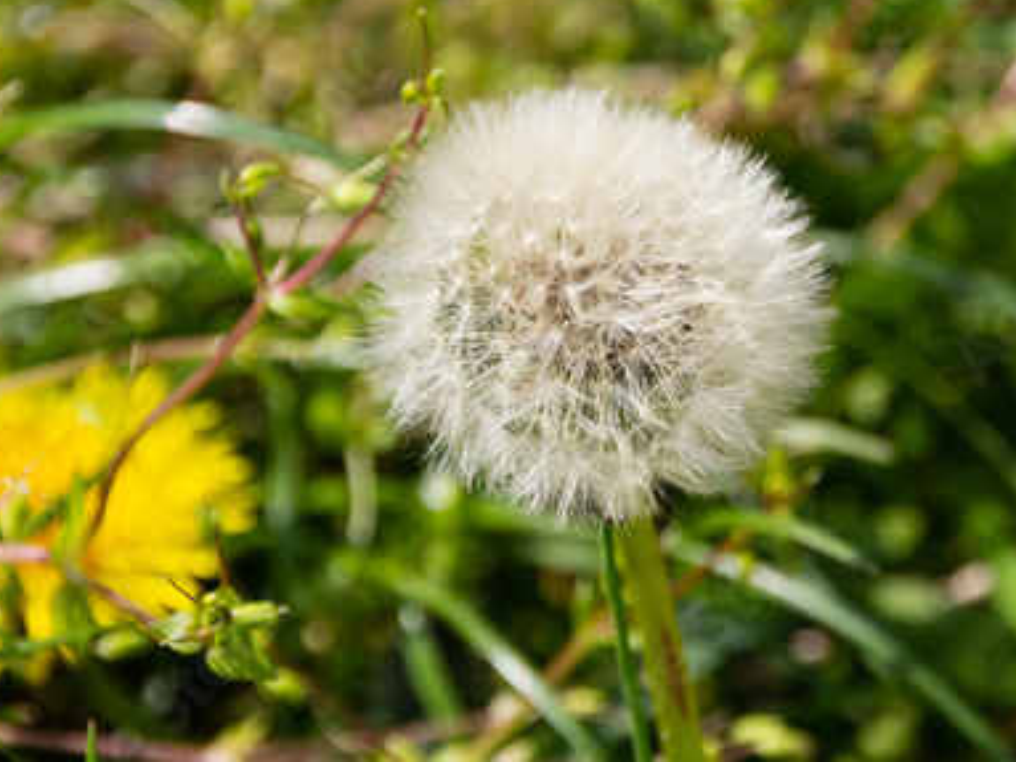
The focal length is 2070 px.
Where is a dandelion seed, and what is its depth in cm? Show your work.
Position in the image: (595, 306)
Opposite edges: (378, 274), (823, 338)
Size in the image = √((823 − 378)² + (338 − 274)²) = 450 px
Physical size ≈ 4.0 cm
Distance from the camera = focal length × physical size ÷ size in the image = 2070 × 4.0 ÷ 450 = 18.4 cm
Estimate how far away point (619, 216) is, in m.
0.185
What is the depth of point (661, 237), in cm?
18.5
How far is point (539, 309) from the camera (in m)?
0.183
